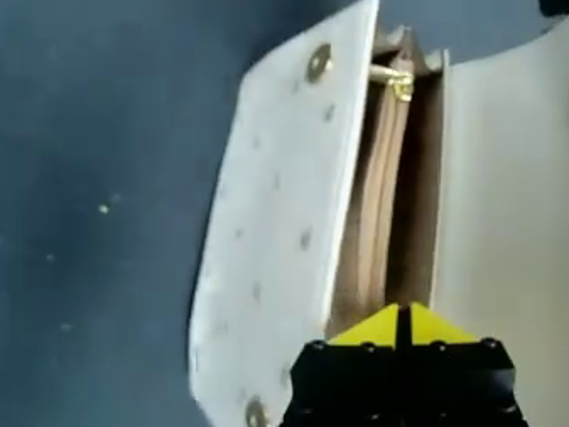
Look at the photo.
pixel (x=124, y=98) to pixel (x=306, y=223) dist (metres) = 0.142
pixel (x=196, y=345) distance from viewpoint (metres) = 0.209
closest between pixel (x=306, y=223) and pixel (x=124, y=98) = pixel (x=306, y=223)
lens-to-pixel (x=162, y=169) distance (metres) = 0.211
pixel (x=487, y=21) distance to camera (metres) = 0.376
